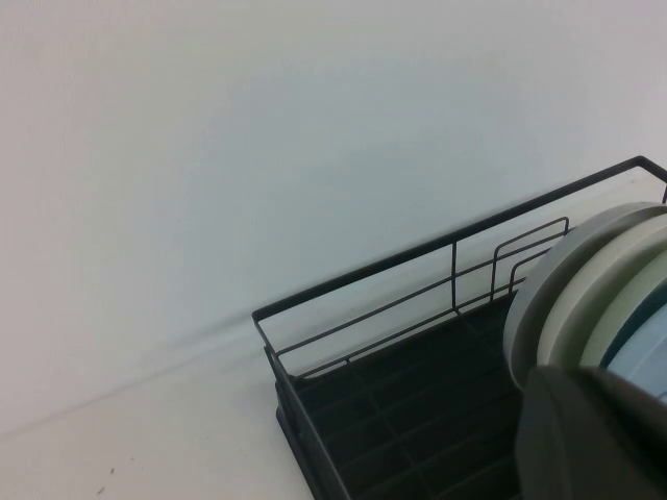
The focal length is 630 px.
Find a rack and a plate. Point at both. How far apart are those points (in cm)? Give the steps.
Rack: at (409, 416), depth ≈ 55.4 cm
Plate: at (552, 273), depth ≈ 43.8 cm
Gap across the image ≈ 15.4 cm
Depth gap = 55.4 - 43.8 = 11.6 cm
Distance = sqrt(gap across the image^2 + depth gap^2) = sqrt(15.4^2 + 11.6^2) = 19.3 cm
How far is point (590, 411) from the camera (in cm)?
9.1
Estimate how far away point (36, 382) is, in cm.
59.0
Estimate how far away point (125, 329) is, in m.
0.593
